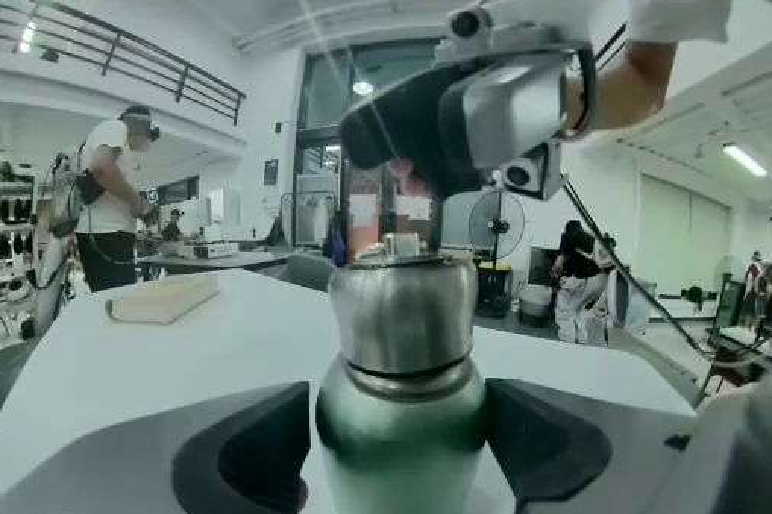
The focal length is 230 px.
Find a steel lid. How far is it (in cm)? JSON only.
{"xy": [404, 316], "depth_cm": 5.7}
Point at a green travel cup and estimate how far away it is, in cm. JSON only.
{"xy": [398, 452], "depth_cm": 5.8}
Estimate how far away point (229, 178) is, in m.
3.38
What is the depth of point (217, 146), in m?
2.80
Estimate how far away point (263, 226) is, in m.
3.45
